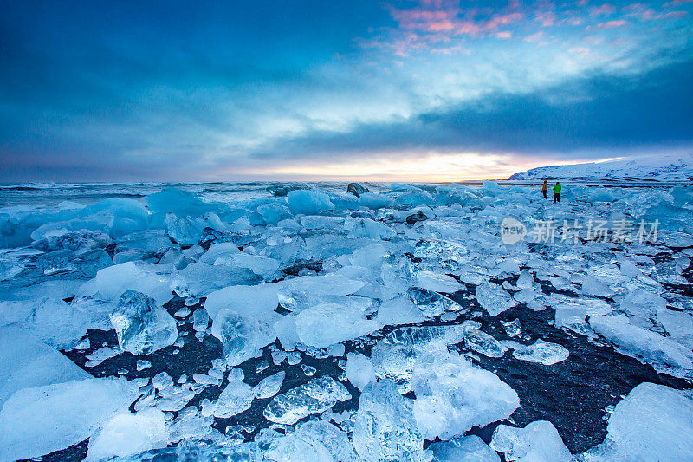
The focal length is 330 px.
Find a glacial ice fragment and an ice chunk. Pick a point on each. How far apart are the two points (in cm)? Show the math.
Glacial ice fragment: at (306, 400), depth ≈ 191.9 cm
Ice chunk: at (457, 395), depth ≈ 189.3 cm
Difference in the image plane ≈ 86.8 cm
Depth difference = 191.9 - 189.3 = 2.6 cm
Straight-line distance = √(difference in the image plane² + depth difference²) = √(86.8² + 2.6²) = 86.8 cm
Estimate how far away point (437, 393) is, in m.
1.91
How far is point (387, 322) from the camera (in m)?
2.72
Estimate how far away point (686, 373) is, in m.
2.08
